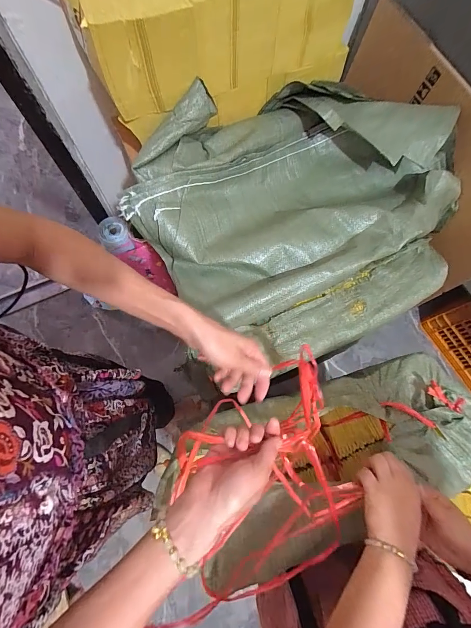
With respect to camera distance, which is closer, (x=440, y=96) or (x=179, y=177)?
(x=179, y=177)

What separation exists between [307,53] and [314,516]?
0.896 m

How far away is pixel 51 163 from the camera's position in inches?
61.16

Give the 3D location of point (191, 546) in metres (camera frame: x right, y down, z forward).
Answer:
(-0.041, 0.218, 0.303)

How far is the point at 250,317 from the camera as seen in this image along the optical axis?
0.576 meters

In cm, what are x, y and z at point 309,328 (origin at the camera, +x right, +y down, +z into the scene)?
(14.9, 2.8, 62.3)

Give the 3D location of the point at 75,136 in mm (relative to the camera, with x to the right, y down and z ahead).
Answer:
(-419, -467, 797)

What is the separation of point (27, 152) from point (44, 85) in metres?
1.231

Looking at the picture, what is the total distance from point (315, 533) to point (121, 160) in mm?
959

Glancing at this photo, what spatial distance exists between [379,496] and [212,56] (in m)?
0.700

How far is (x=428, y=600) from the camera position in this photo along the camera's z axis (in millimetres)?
443

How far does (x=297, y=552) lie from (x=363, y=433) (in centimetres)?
21.6

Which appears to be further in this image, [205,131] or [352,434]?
[205,131]

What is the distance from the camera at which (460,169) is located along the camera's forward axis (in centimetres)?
74.0

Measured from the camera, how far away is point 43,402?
0.286m

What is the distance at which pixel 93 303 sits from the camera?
4.639 feet

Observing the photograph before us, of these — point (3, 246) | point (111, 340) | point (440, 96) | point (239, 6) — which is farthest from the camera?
point (111, 340)

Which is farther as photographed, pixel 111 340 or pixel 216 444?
pixel 111 340

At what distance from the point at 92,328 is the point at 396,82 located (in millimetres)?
1383

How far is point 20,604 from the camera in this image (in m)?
0.243

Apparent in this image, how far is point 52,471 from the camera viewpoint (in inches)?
10.53

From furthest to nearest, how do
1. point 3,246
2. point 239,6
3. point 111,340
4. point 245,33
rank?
1. point 111,340
2. point 245,33
3. point 239,6
4. point 3,246

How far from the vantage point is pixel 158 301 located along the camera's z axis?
37.2cm
